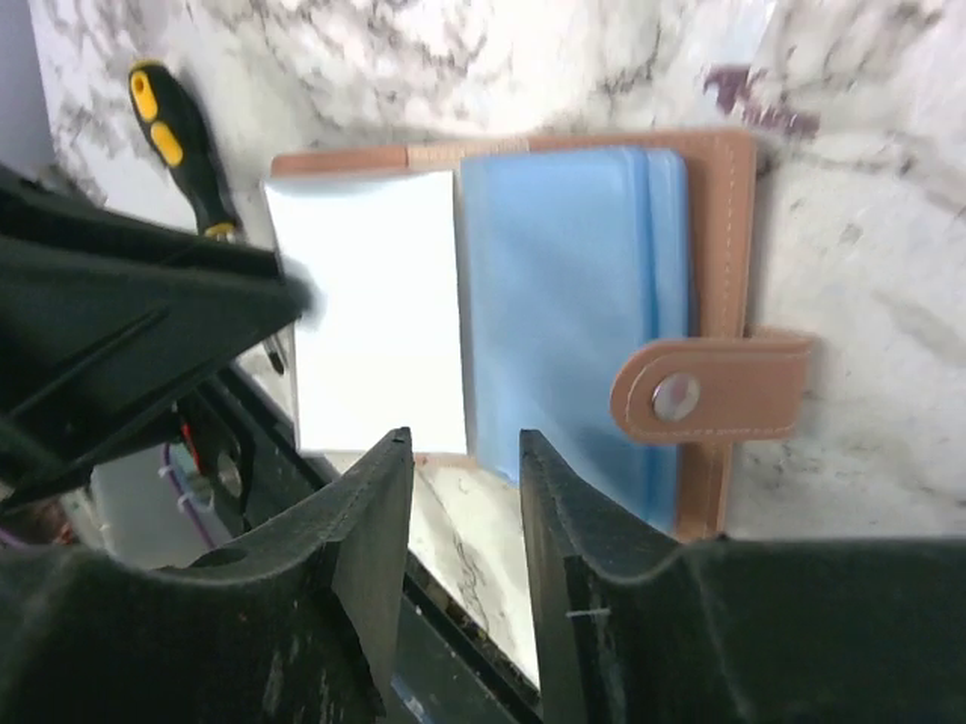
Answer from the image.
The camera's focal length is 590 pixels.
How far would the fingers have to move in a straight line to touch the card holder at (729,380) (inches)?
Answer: 2.5
